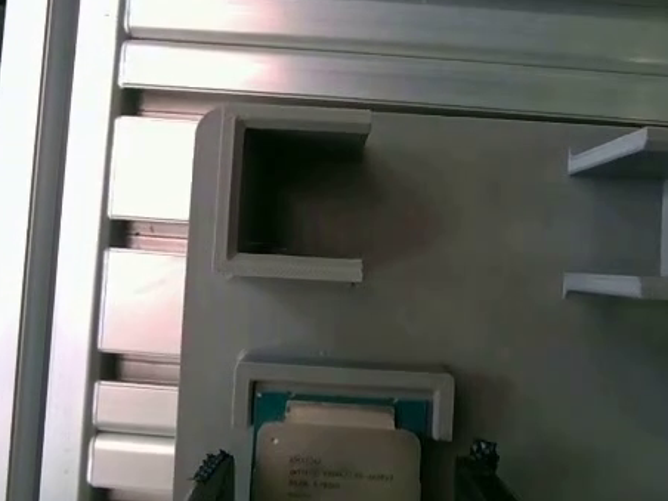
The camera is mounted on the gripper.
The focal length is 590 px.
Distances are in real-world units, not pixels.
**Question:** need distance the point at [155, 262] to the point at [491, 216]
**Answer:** 99 mm

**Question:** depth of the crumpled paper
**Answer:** Not found

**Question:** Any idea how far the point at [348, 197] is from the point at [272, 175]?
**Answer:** 22 mm

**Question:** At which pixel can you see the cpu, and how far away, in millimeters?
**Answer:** [333, 497], 151 mm

